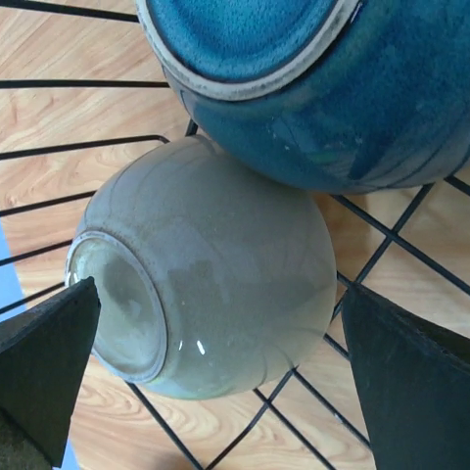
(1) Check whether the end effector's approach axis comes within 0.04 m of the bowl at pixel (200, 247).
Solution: yep
